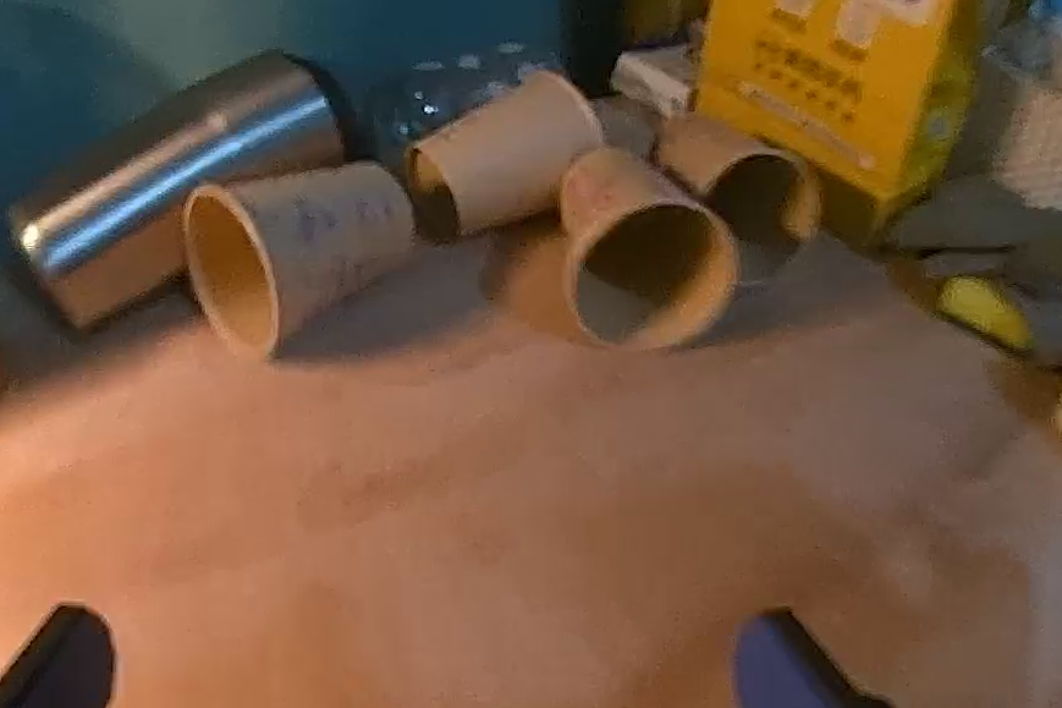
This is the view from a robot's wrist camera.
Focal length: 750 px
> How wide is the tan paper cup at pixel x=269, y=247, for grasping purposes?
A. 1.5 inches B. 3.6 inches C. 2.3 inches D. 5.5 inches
C. 2.3 inches
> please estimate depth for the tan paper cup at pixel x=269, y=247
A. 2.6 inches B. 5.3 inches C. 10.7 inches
C. 10.7 inches
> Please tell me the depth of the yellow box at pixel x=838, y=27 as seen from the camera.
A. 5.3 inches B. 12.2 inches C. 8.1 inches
B. 12.2 inches
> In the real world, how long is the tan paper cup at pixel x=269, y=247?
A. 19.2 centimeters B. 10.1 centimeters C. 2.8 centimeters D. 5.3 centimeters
B. 10.1 centimeters
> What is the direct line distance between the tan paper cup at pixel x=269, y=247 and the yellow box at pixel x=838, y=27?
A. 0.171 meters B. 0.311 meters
B. 0.311 meters
